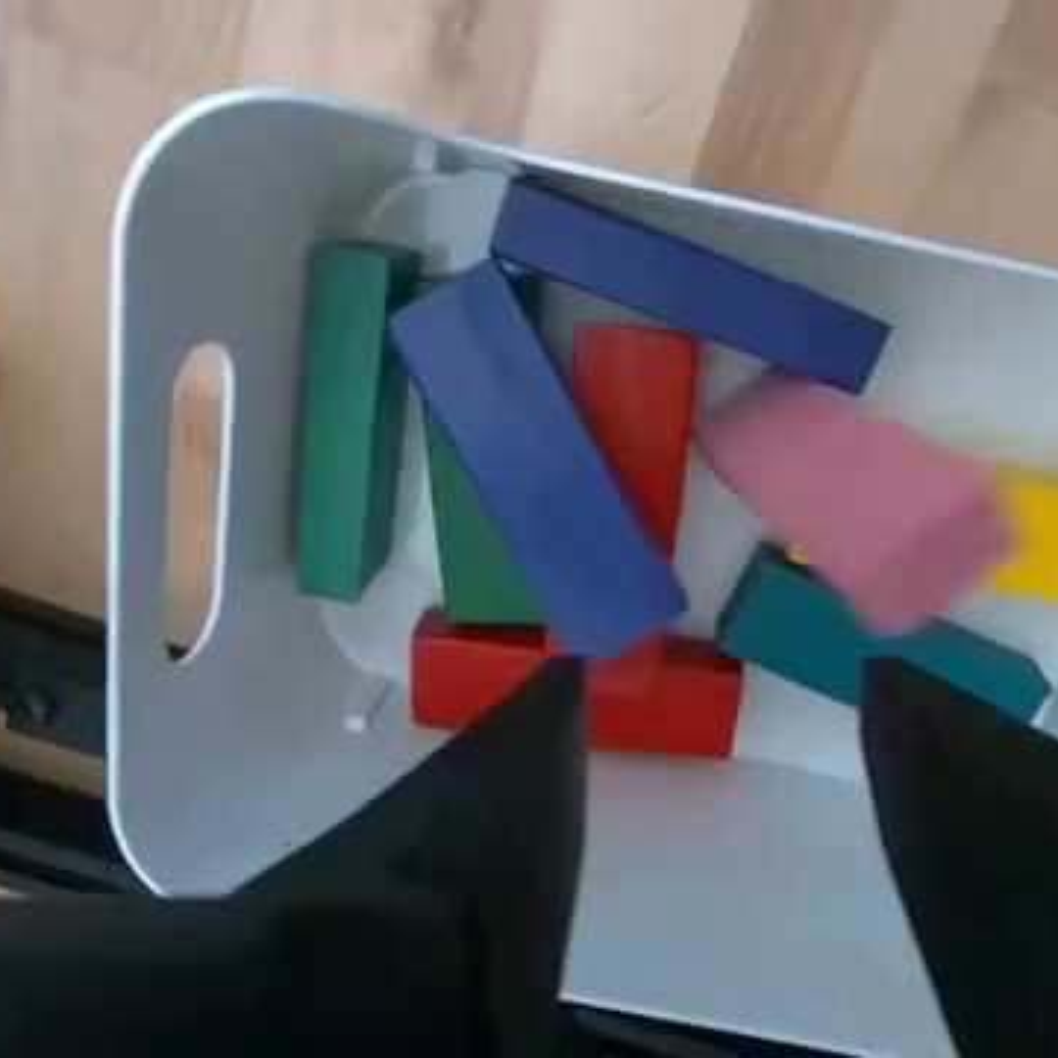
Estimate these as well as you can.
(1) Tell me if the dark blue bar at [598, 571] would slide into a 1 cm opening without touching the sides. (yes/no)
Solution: no
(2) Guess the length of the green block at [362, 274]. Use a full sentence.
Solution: End to end, the green block at [362, 274] spans about 7.3 cm.
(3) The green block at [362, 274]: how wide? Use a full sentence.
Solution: Measured across, the green block at [362, 274] comes to 1.9 cm.
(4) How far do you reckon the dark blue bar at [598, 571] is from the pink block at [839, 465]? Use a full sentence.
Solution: Going straight from the dark blue bar at [598, 571] to the pink block at [839, 465] covers 5.0 cm.
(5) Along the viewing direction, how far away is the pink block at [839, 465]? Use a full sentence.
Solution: The pink block at [839, 465] sits 17.1 cm from the camera.
